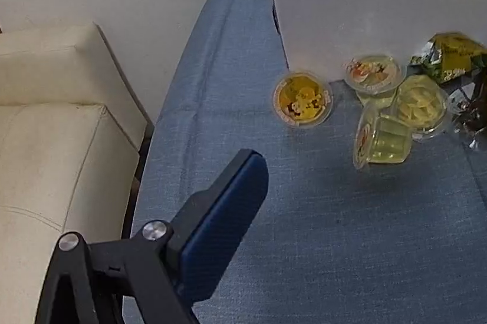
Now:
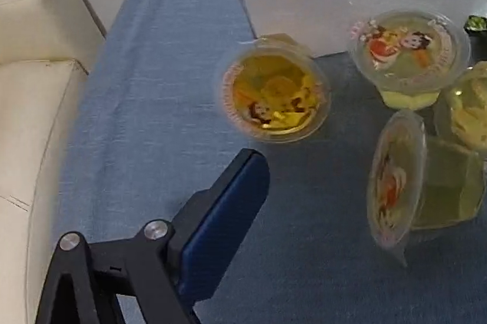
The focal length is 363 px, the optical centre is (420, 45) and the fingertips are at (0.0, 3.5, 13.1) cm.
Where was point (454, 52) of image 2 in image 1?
[397, 73]
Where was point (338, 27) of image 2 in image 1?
[336, 66]
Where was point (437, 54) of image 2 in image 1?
[388, 74]
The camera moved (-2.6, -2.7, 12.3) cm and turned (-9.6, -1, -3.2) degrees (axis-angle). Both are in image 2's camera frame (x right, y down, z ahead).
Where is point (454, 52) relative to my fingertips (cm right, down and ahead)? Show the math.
Match in image 1: (397, 73)
Lens distortion: small
With the camera's turn undone = (397, 73) rotated by (9.6, 1, 3.2) degrees = (404, 11)
Disparity in x = 404 − 454 = -50 px
Pixels from centre = 404 − 420 = -16 px
Depth = (focal length × move right − pixels from centre × move ahead) ÷ disparity = (363 × (-2.6) − (-16) × 12.3) ÷ (-50) = (-943.8 − (-196.8)) ÷ (-50) = -747 ÷ (-50) = 14.9 cm
Right of the camera = (x − centre x) × depth ÷ focal length = (454 − 420) × 14.9 ÷ 363 = 1.4 cm
Down from the camera = (y − centre y) × depth ÷ focal length = (52 − 45) × 14.9 ÷ 363 = 0.3 cm
From the fingertips = (right, down, depth) − fingertips = (1.4, 0.3, 14.9) − (0.0, 3.5, 13.1) = (1.4, -3.2, 1.8) cm
Between the fingers? no
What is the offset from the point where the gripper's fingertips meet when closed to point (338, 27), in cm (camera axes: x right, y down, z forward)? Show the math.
Match in image 1: (336, 66)
Lens distortion: small
With the camera's turn undone = (336, 66) rotated by (9.6, 1, 3.2) degrees = (343, 0)
Disparity in y = 0 − 27 = -27 px
Pixels from centre = 0 − 45 = -45 px
Depth = (focal length × move down − pixels from centre × move ahead) ÷ disparity = (363 × (-2.7) − (-45) × 12.3) ÷ (-27) = (-980.1 − (-553.5)) ÷ (-27) = -426.6 ÷ (-27) = 15.8 cm
Right of the camera = (x − centre x) × depth ÷ focal length = (338 − 420) × 15.8 ÷ 363 = -3.6 cm
Down from the camera = (y − centre y) × depth ÷ focal length = (27 − 45) × 15.8 ÷ 363 = -0.8 cm
From the fingertips = (right, down, depth) − fingertips = (-3.6, -0.8, 15.8) − (0.0, 3.5, 13.1) = (-3.6, -4.3, 2.7) cm
Between the fingers? no
